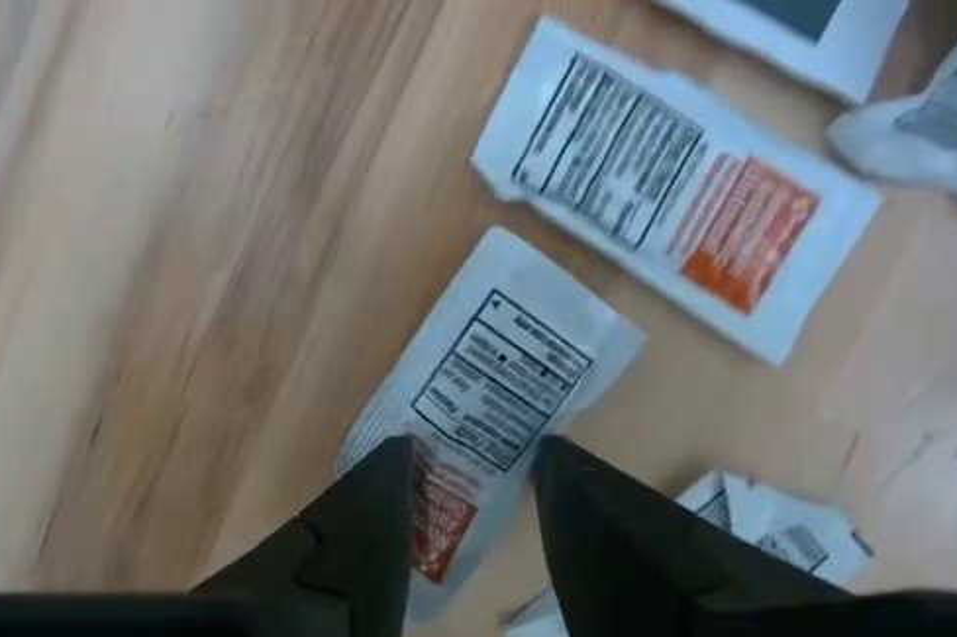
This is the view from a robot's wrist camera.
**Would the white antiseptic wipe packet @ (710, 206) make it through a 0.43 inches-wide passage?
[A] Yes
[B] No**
[B] No

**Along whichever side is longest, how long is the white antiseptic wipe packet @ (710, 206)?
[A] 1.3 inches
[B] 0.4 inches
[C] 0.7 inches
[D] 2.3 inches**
[D] 2.3 inches

